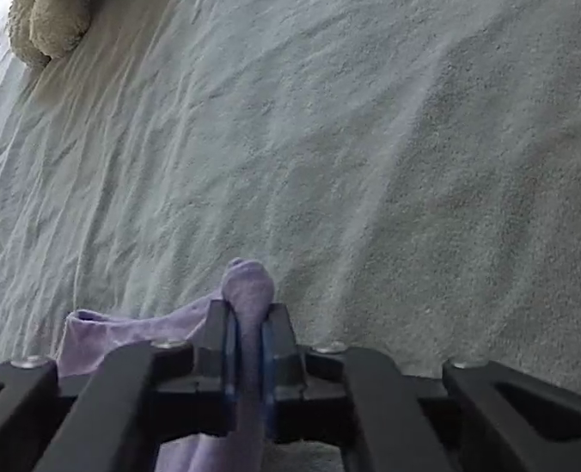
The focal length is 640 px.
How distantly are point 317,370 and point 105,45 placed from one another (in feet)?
1.379

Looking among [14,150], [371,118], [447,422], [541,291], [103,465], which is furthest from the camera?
[14,150]

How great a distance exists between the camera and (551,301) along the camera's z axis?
0.136m

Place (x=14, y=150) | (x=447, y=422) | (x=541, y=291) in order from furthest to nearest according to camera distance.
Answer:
(x=14, y=150), (x=541, y=291), (x=447, y=422)

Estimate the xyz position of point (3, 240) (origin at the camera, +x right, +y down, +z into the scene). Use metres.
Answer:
(-0.203, 0.007, 0.423)

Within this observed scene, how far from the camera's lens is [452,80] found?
0.189 metres

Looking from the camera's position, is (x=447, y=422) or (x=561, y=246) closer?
(x=447, y=422)

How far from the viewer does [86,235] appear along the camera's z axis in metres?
0.323

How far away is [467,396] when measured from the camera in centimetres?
8.3

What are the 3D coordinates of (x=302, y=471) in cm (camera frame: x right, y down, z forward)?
(0.3, 5.7, 14.7)

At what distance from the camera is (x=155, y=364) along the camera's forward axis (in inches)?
3.78

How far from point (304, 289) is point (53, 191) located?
26.0 cm

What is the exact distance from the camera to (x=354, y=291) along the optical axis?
0.181m

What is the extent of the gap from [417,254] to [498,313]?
0.033 meters

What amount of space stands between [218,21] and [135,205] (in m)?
0.112

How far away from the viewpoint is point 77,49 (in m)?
0.523

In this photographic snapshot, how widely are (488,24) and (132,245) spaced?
7.14 inches

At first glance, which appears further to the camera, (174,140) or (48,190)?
(48,190)

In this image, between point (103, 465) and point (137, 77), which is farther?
point (137, 77)

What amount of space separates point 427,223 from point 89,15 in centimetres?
46.3

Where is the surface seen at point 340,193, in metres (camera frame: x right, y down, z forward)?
(0.016, -0.014, 0.204)

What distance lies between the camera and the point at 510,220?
153 millimetres

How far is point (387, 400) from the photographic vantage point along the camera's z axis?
0.278ft
